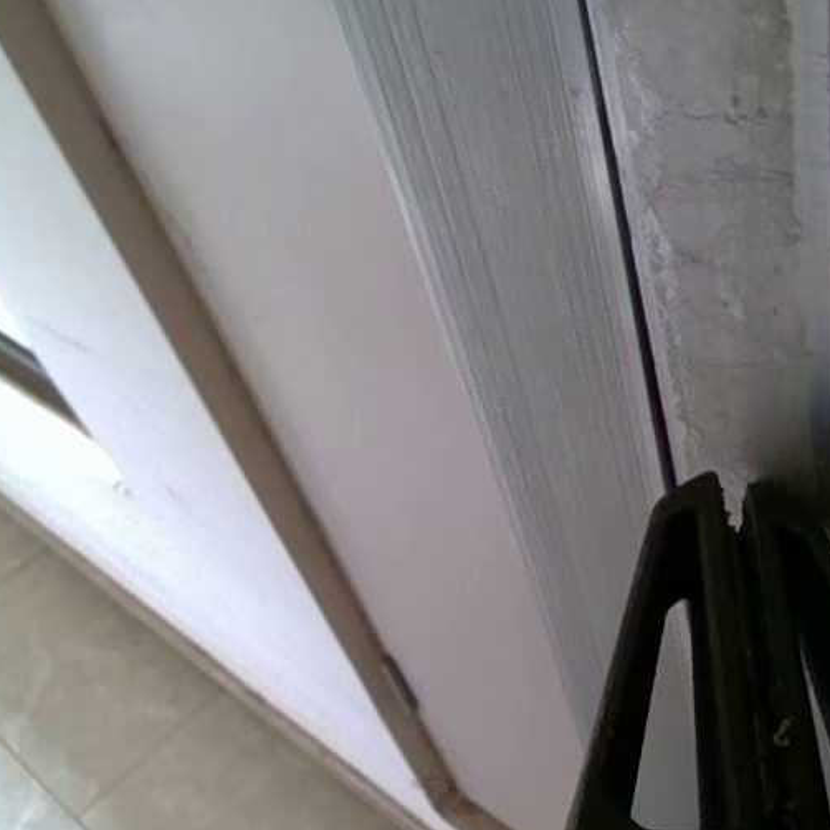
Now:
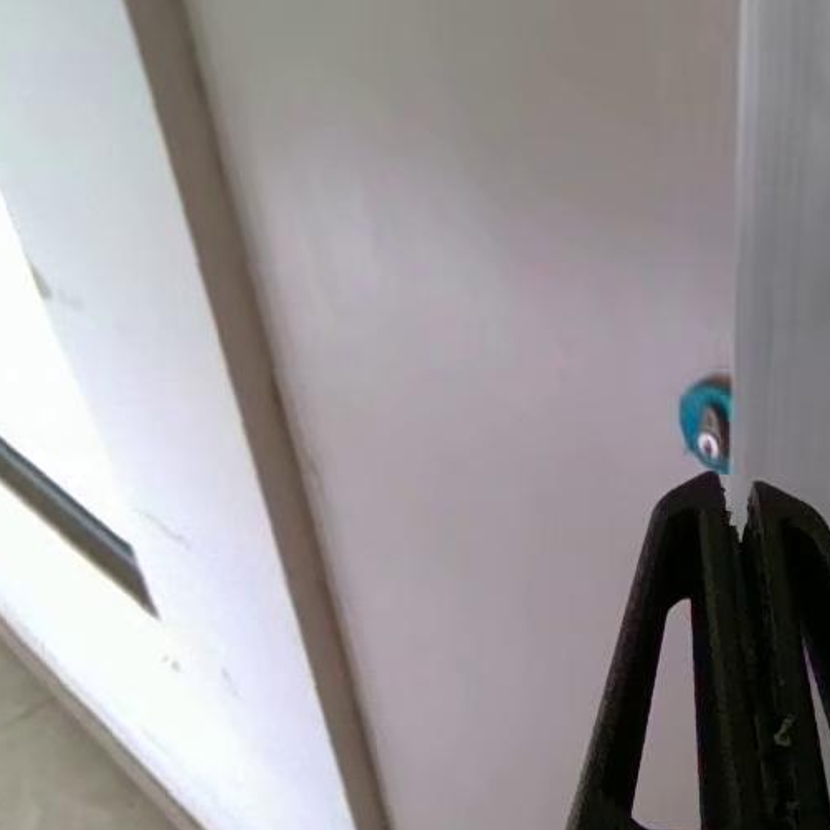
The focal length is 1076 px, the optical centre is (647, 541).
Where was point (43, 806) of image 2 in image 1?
[53, 655]
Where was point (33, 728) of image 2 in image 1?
[31, 580]
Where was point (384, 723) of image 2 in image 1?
[335, 520]
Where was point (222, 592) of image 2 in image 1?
[136, 400]
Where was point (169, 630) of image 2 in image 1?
[108, 452]
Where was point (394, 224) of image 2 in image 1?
out of view
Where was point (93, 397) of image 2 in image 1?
out of view
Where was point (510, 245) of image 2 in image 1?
out of view
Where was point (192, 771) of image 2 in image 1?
[182, 601]
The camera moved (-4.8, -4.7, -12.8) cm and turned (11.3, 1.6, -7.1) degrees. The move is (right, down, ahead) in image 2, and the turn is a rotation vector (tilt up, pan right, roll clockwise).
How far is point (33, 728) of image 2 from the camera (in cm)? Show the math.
Match in image 1: (31, 580)
Lens distortion: small
Without the rotation = (31, 580) rotated by (-11.3, -1.6, 7.1) degrees = (-36, 716)
Parallax in x = -36 - 33 = -69 px
Pixels from centre = -36 - 647 = -683 px
Depth = (focal length * move right - pixels from centre * move ahead) / parallax = (1076 * (-4.8) - (-683) * (-12.8)) / (-69) = (-5164.8 - 8742.4) / (-69) = -13907.2 / (-69) = 201.6 cm
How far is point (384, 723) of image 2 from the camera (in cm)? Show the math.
Match in image 1: (335, 520)
Lens distortion: small
Without the rotation = (335, 520) rotated by (-11.3, -1.6, 7.1) degrees = (290, 693)
Parallax in x = 290 - 384 = -94 px
Pixels from centre = 290 - 647 = -357 px
Depth = (focal length * move right - pixels from centre * move ahead) / parallax = (1076 * (-4.8) - (-357) * (-12.8)) / (-94) = (-5164.8 - 4569.6) / (-94) = -9734.4 / (-94) = 103.6 cm
